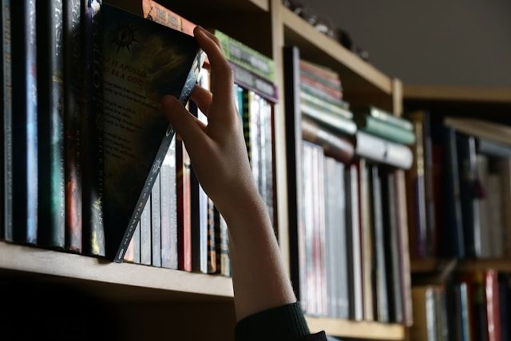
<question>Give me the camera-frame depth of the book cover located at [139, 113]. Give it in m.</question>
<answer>1.33 meters, roughly.</answer>
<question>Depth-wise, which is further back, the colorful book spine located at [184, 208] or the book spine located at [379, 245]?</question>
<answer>That would be the book spine.</answer>
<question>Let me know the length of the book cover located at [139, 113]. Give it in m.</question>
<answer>0.21 meters end to end.</answer>
